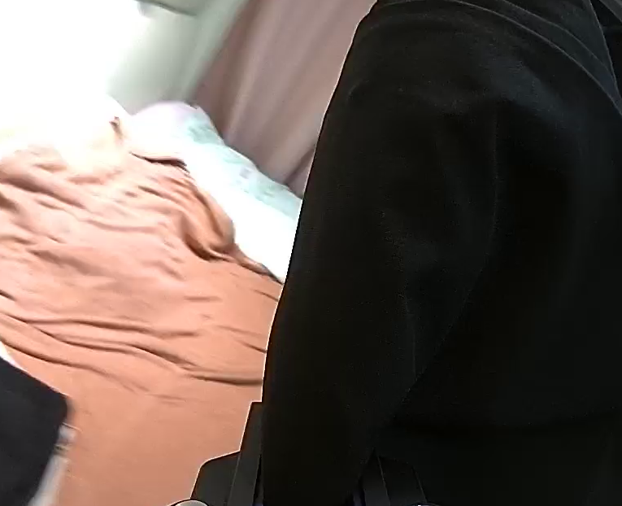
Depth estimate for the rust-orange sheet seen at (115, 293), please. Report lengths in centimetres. 72 cm from the camera.
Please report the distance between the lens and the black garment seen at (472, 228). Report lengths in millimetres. That's 96 mm.
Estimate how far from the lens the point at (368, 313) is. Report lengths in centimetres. It's about 9 cm away.
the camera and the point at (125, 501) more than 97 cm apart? No.
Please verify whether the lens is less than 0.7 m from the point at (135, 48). No.
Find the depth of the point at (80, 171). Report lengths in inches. Close to 29 in.
